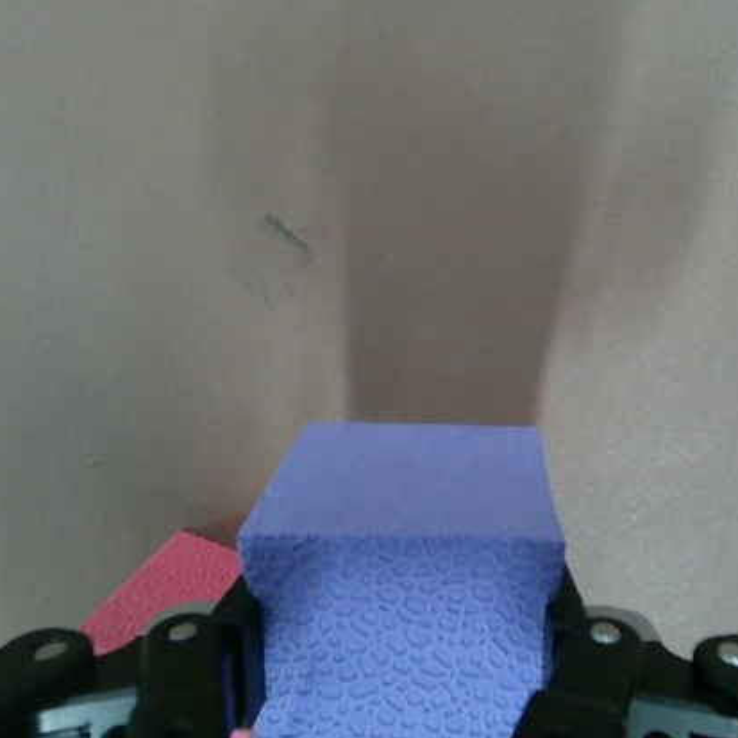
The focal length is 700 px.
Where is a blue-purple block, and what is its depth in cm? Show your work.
Position in the image: (404, 549)
Edge pixels: (251, 588), (556, 588)
Span in the image = 556 - 251 = 305 px
Real span: about 5.7 cm
Distance = focal length * real span / span in the image = 700 * 5.7 / 305 = 13.1 cm
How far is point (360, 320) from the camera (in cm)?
22.2
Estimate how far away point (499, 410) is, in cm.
22.1
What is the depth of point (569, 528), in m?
0.226
